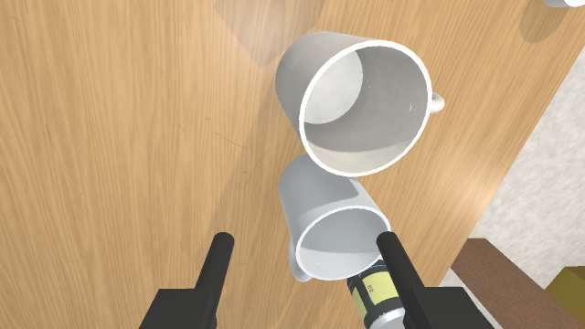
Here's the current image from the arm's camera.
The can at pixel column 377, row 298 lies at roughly 25.7 centimetres from the camera.
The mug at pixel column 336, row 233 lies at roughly 30.2 centimetres from the camera.
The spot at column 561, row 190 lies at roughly 163.8 centimetres from the camera.
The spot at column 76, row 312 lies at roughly 34.4 centimetres from the camera.
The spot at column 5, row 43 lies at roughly 20.5 centimetres from the camera.
